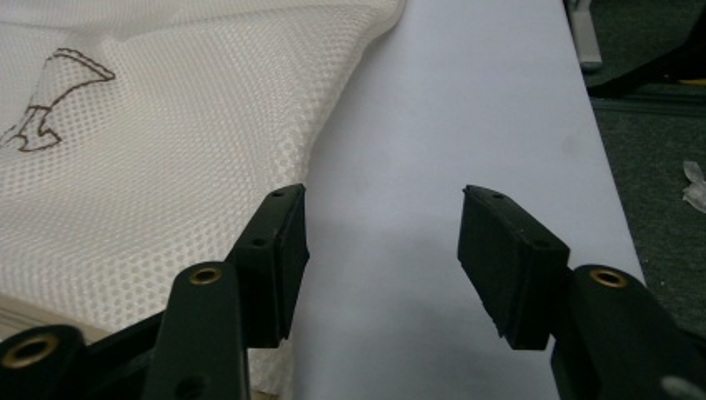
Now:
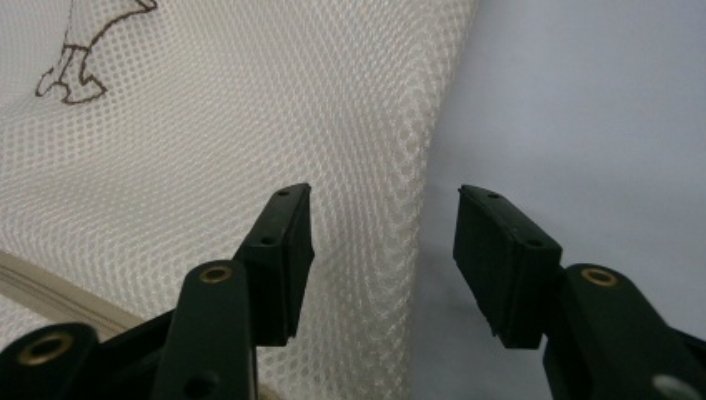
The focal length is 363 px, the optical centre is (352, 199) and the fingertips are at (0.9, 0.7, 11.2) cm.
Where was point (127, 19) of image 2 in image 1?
[87, 86]
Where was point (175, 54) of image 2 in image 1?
[127, 111]
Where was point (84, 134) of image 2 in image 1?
[34, 174]
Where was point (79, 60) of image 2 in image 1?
[39, 117]
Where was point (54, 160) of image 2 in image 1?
[2, 196]
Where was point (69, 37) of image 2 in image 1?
[33, 100]
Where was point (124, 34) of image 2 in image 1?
[82, 97]
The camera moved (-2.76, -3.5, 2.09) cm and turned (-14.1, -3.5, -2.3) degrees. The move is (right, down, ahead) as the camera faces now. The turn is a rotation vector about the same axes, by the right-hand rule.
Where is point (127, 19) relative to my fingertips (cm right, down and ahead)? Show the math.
Same point in image 1: (87, 86)
Lens distortion: small
With the camera's turn undone = (87, 86) rotated by (14.1, 3.5, 2.3) degrees = (98, -26)
Shift in y = -26 - 19 = -45 px
Pixels from centre = -26 - 199 = -225 px
Depth = (focal length * move down - pixels from centre * move ahead) / shift = (363 * (-3.5) - (-225) * 2.09) / (-45) = (-1270.5 - (-470.25)) / (-45) = -800.25 / (-45) = 17.8 cm
Right of the camera ~ -11.2 cm
Down from the camera ~ -8.9 cm
Offset = (right, down, depth) - fingertips = (-11.2, -8.9, 17.8) - (0.9, 0.7, 11.2) = (-12.1, -9.6, 6.6) cm
If I closed now, would that point be between the fingertips? no
